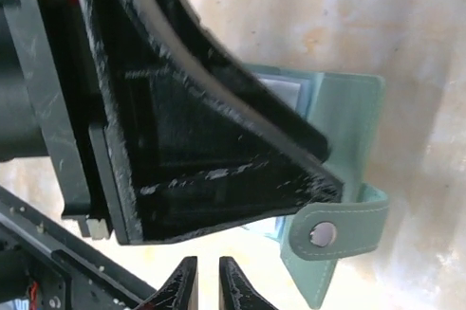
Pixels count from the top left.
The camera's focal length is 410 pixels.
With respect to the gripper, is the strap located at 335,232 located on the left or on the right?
right
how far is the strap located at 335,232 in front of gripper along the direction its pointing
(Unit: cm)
1.6 cm
